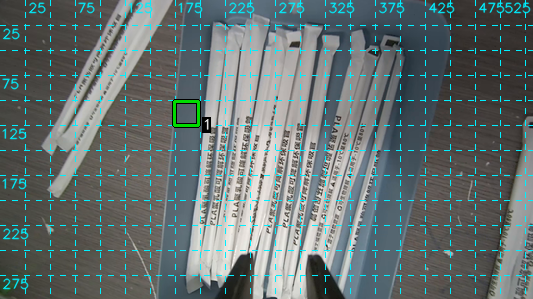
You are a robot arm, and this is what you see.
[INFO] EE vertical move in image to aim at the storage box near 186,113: up
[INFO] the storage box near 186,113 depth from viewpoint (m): 0.178
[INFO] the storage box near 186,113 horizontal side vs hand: left
